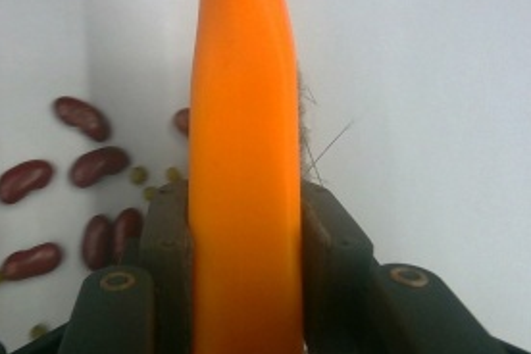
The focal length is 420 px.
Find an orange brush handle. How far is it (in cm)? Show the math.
Location: (245, 172)
Edges: (189, 222), (299, 220)
Size in the image = sqrt((299 - 189)^2 + (222 - 220)^2) = 110 px
True size ≈ 1.9 cm
Depth = focal length * true size / size in the image = 420 * 1.9 / 110 = 7.3 cm
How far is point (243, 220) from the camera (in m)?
0.07
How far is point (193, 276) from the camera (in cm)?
7.1
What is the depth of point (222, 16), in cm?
7.4
